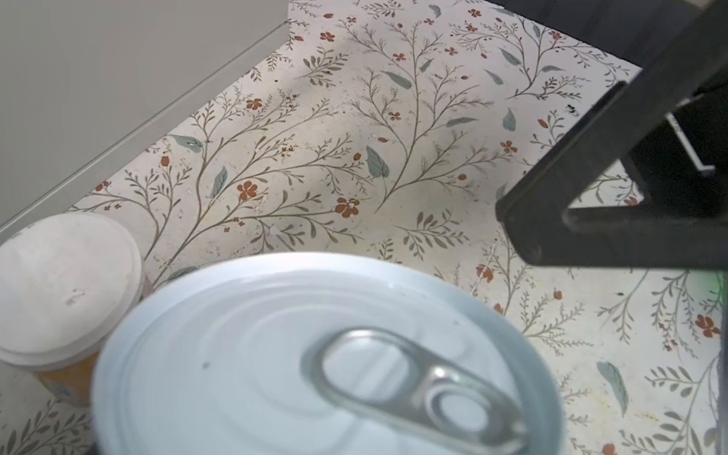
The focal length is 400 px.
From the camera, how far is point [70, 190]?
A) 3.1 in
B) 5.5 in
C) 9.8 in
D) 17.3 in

C

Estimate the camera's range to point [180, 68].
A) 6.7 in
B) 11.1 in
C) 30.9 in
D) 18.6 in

B

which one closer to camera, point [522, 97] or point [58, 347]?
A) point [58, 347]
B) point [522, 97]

A

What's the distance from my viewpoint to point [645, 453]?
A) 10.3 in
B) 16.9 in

A

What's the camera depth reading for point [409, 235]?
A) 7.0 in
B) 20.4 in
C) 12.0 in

C

